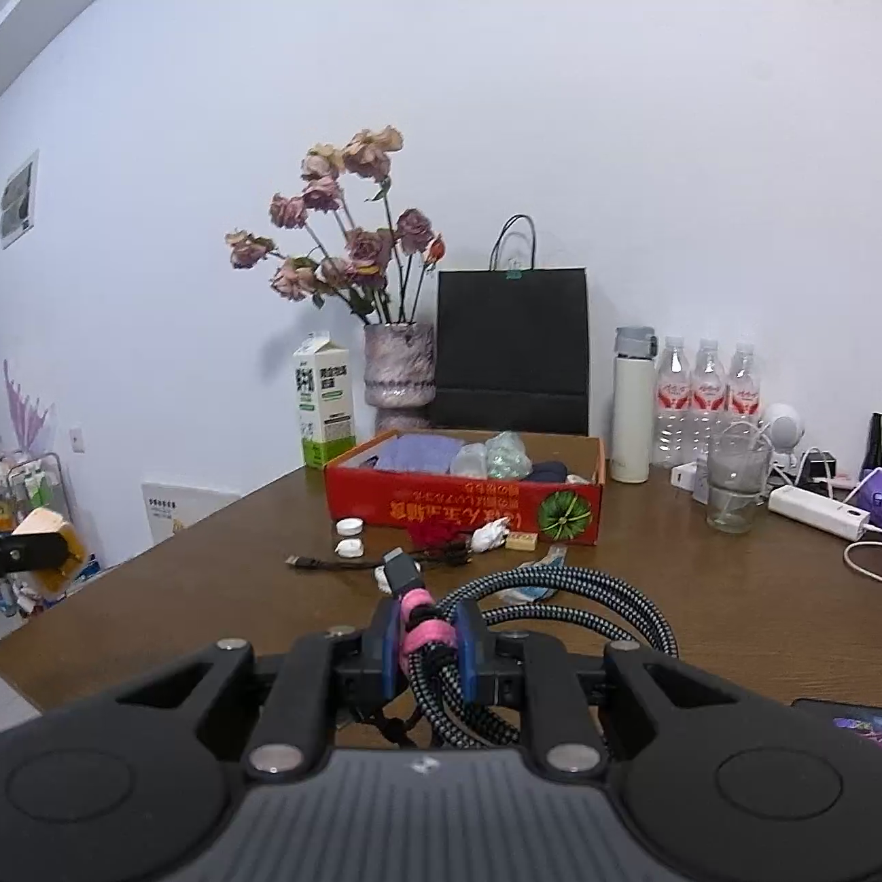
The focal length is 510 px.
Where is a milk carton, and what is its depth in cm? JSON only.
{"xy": [323, 408], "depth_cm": 81.8}
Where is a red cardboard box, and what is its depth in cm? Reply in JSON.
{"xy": [459, 506], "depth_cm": 56.3}
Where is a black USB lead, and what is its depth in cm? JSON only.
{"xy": [323, 563], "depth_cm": 51.1}
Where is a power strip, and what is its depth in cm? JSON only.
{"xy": [819, 513], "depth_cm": 51.6}
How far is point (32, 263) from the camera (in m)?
1.329
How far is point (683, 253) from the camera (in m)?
0.709
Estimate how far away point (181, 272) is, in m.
1.091
